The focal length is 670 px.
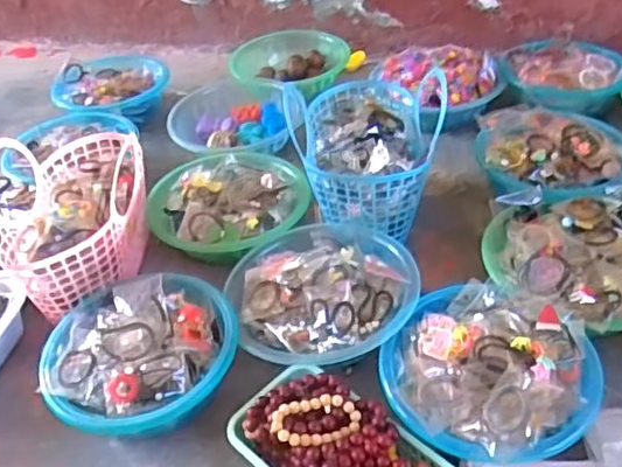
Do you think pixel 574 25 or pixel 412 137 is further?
pixel 574 25

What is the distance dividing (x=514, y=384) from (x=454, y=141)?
57.0 centimetres

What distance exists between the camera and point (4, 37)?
1693 millimetres

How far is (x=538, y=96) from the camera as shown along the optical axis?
1180mm

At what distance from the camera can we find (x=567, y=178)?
0.937m

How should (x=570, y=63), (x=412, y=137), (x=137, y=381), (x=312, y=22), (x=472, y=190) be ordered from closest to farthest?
(x=137, y=381) → (x=412, y=137) → (x=472, y=190) → (x=570, y=63) → (x=312, y=22)

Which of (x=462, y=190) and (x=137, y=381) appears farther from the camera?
(x=462, y=190)

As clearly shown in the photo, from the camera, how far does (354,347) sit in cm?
77.4

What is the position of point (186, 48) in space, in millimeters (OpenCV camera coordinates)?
(-294, -435, 1580)

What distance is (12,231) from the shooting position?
0.852 metres

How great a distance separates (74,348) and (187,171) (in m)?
0.372

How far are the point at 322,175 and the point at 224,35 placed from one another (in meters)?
0.749

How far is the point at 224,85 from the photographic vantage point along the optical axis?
1.296m

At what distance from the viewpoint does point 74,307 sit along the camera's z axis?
83.6 centimetres

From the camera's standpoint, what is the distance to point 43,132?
1168mm

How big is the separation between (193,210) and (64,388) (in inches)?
12.58

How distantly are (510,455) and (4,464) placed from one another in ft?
1.828

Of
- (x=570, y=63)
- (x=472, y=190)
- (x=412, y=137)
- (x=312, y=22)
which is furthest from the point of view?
(x=312, y=22)

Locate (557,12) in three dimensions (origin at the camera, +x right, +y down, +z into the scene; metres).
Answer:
(0.488, -0.439, 1.332)

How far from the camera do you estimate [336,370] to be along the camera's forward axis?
2.681ft

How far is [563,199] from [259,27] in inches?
33.42

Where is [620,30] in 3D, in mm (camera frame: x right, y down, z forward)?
(606, -397, 1316)
